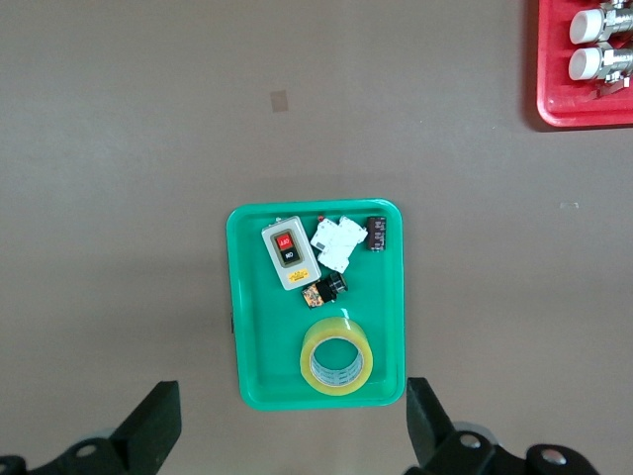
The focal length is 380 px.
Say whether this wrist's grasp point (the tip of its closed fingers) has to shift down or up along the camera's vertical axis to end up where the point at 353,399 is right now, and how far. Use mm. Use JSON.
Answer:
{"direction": "down", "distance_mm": 194}

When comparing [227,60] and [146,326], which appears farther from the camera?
[146,326]

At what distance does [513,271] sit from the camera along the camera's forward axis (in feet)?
2.01

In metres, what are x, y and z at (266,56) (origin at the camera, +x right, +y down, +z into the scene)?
(-0.078, -0.273, 0.564)

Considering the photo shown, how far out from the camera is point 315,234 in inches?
22.54

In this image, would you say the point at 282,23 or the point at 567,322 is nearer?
the point at 282,23

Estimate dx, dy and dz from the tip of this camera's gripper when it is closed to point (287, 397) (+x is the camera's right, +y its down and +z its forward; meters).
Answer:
(-0.043, 0.192, 0.462)

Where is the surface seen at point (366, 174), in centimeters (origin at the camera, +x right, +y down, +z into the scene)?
(7.2, -10.3, 59.0)

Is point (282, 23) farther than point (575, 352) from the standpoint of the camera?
No

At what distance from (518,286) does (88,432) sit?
77.0 cm

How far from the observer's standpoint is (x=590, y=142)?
0.58 metres

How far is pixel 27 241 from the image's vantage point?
1.997ft

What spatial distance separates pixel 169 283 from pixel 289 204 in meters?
0.23

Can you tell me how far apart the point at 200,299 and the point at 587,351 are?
0.65 meters

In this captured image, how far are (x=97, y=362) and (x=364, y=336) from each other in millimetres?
449

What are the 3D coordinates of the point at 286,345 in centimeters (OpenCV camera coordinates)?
(-5.5, 17.1, 63.2)

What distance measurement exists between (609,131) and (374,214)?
0.38 meters

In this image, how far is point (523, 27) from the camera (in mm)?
556

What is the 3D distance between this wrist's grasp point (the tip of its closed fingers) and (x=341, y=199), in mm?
452

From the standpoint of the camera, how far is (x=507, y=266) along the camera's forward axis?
61.1cm

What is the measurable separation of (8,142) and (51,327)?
0.30 meters

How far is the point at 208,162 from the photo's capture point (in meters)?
0.59

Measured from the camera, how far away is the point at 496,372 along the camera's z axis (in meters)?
0.64

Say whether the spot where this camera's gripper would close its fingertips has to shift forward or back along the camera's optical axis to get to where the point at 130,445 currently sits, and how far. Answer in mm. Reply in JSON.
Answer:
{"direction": "back", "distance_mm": 51}

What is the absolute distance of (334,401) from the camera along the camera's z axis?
621mm
